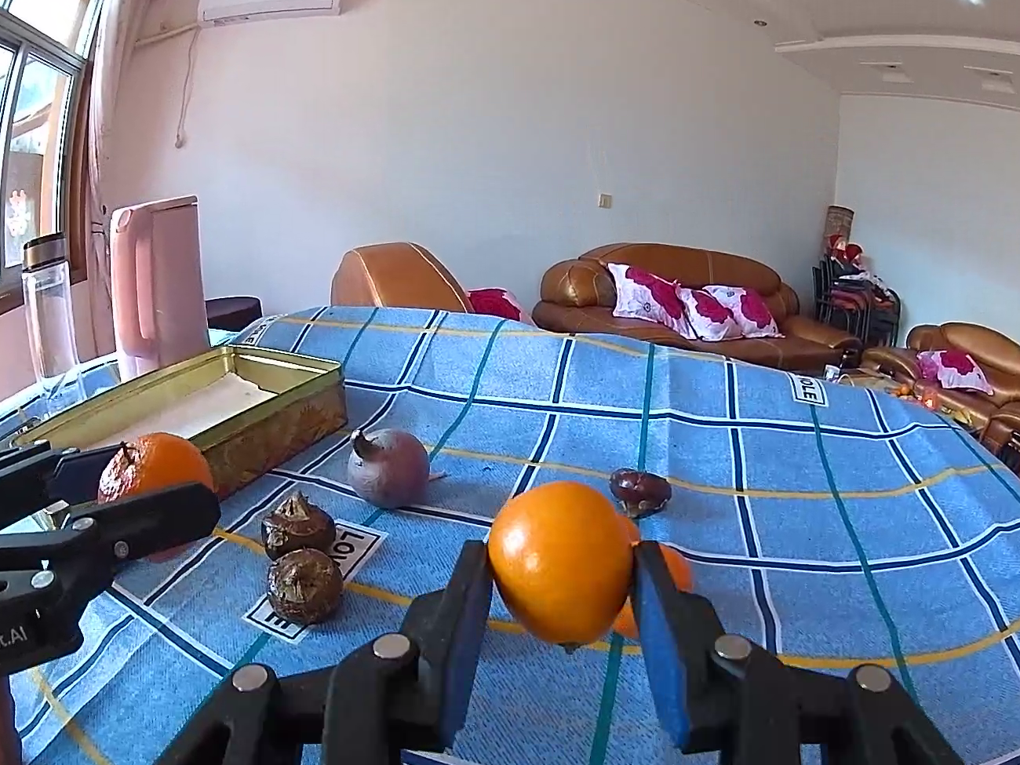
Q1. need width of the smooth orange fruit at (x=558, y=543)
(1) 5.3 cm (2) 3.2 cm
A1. (2) 3.2 cm

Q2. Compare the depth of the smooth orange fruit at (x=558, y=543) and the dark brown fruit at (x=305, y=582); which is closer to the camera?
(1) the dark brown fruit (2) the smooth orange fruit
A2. (2) the smooth orange fruit

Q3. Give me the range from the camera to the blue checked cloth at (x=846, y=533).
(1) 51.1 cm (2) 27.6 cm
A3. (2) 27.6 cm

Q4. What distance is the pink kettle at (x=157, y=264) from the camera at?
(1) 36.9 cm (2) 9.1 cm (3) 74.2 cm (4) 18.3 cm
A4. (1) 36.9 cm

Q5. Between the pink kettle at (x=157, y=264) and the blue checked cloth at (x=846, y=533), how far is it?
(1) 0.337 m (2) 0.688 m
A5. (2) 0.688 m

